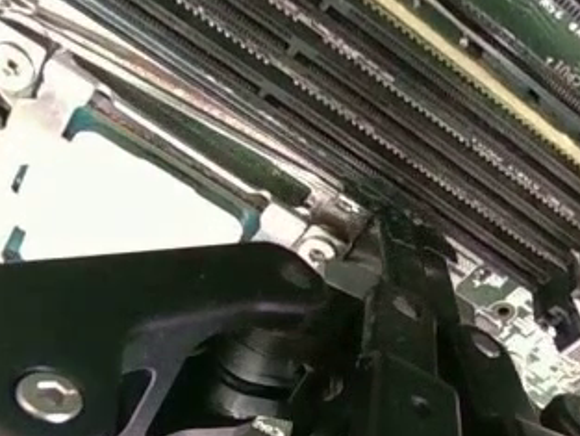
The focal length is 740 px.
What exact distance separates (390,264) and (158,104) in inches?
2.14

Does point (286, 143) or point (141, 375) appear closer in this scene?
point (141, 375)

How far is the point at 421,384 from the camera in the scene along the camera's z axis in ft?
0.302

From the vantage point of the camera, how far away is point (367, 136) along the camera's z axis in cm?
14.5

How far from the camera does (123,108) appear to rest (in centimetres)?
14.7

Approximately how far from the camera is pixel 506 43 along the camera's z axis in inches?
5.14

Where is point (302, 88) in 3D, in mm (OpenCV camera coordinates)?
(3, -24, 141)

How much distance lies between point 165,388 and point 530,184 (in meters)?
0.086

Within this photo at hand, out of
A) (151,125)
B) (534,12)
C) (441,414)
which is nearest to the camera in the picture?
(441,414)

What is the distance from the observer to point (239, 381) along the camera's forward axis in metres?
0.107

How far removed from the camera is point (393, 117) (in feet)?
0.457

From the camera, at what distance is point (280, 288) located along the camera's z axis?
4.25 inches

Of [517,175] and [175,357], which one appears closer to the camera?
[175,357]

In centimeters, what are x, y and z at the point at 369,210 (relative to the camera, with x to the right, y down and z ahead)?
(1.7, -0.1, 15.6)

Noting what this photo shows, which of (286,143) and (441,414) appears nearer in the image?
(441,414)

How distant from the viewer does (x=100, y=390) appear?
0.243 feet

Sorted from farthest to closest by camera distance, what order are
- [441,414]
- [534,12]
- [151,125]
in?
1. [151,125]
2. [534,12]
3. [441,414]

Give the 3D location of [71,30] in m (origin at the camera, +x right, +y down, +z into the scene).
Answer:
(-0.040, -0.034, 0.142)

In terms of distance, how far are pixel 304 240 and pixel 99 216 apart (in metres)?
0.044

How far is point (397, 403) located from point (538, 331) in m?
0.092

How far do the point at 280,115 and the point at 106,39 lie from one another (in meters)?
0.035

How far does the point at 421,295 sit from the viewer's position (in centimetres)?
12.9

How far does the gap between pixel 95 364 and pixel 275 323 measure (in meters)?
0.034
